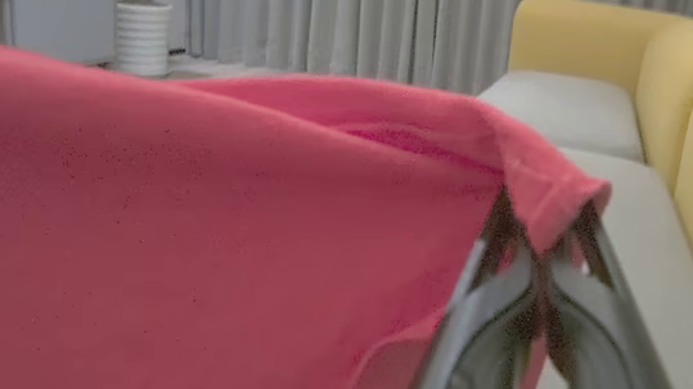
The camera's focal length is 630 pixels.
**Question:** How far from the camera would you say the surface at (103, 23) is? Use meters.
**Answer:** The camera is 2.97 meters from the surface at (103, 23).

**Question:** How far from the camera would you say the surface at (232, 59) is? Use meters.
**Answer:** The camera is 3.97 meters from the surface at (232, 59).

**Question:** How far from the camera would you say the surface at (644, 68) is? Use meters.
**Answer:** The camera is 2.24 meters from the surface at (644, 68).

